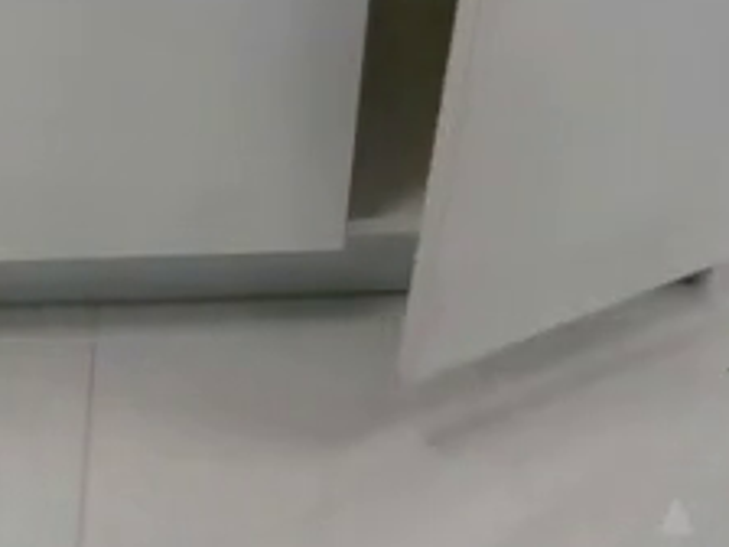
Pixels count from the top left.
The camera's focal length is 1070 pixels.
Which is farther away in this picture, point (672, 50) or point (668, 431)?
Answer:
Point (668, 431).
From the viewpoint of this shot, is point (317, 460) under 200 centimeters away? Reply YES or NO.
Answer:
YES.
Could you estimate how far point (24, 343) is from the camera in cm? No need to be exact.
Answer:
90 centimeters.
Say how far point (53, 424) is from point (317, 460). Give it in cm. No need to be exact.
Answer:
21 centimeters.
Report the depth value at point (580, 11). Give it in cm. No need to be exact.
Answer:
62 centimeters.
Estimate the camera's range to point (53, 424). Give it in cm. No need to be exact.
Answer:
85 centimeters.
